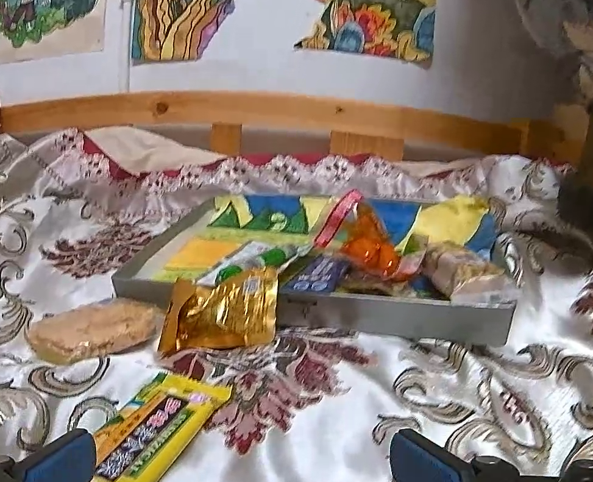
Relative to the camera, the spot at pixel column 355, row 40 sits at a depth of 28.7 inches.
In the comparison between the spot at pixel column 38, row 361 and the spot at pixel column 334, row 212, the closer to the camera is the spot at pixel column 38, row 361.
The estimated distance from the spot at pixel column 355, row 40 to the spot at pixel column 334, row 212 is 17.7 inches.
Relative to the camera, the spot at pixel column 249, row 343 sits at a depth of 12.5 inches.
The picture puts the spot at pixel column 365, row 182 at a depth of 24.4 inches.
Out of the spot at pixel column 176, row 175 and the spot at pixel column 575, row 47, the one further from the camera is the spot at pixel column 176, row 175.
